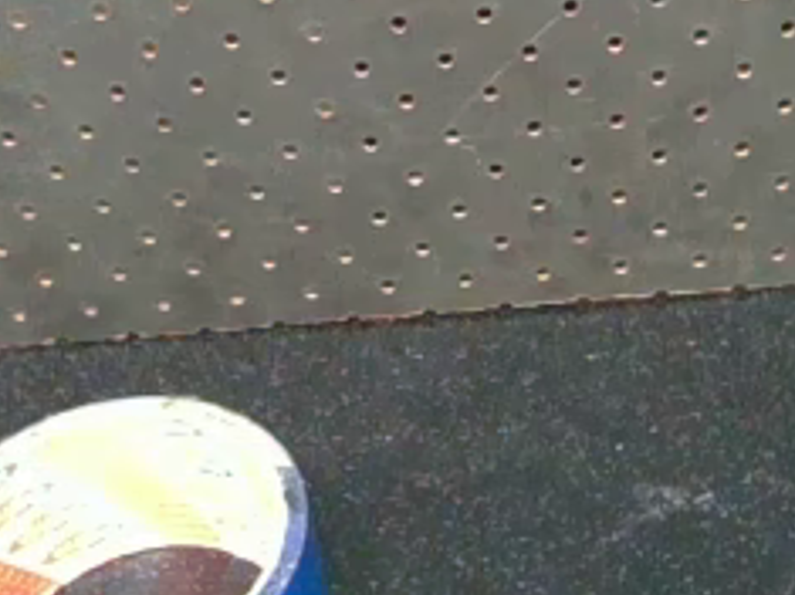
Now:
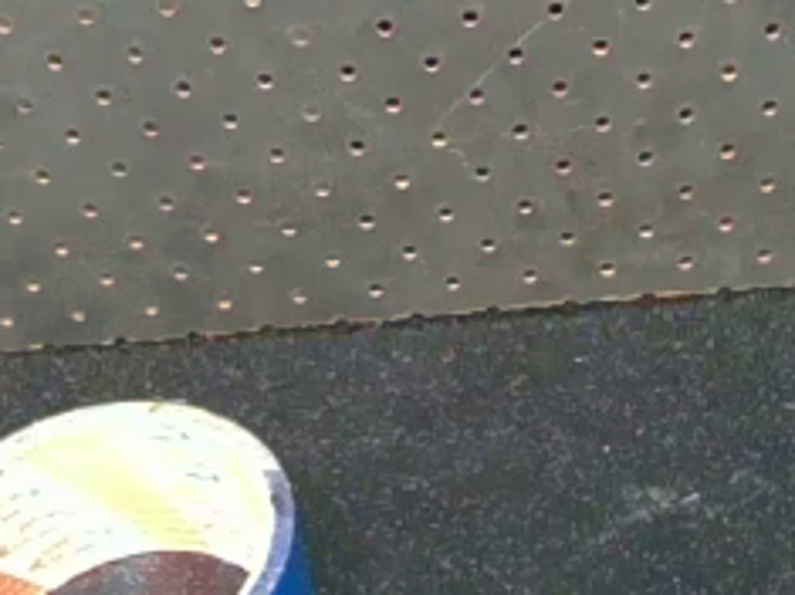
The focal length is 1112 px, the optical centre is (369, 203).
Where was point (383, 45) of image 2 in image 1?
[398, 42]
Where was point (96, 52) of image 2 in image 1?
[110, 48]
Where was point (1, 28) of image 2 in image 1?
[16, 24]
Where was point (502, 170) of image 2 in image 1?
[515, 167]
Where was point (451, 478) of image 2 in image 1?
[464, 475]
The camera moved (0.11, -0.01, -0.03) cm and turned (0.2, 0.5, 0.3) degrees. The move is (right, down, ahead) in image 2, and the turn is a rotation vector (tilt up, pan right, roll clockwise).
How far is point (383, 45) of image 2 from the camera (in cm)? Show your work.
In image 1: (398, 42)
Lens distortion: small
With the camera's turn undone = (398, 42) rotated by (-0.2, -0.5, -0.3) degrees = (387, 46)
Disparity in x = 387 − 383 = 4 px, too small to triangulate
Estimated depth ≈ 34.1 cm
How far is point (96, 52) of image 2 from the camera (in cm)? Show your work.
In image 1: (110, 48)
Lens distortion: small
With the camera's turn undone = (110, 48) rotated by (-0.2, -0.5, -0.3) degrees = (99, 53)
Disparity in x = 99 − 96 = 3 px, too small to triangulate
Estimated depth ≈ 34.5 cm
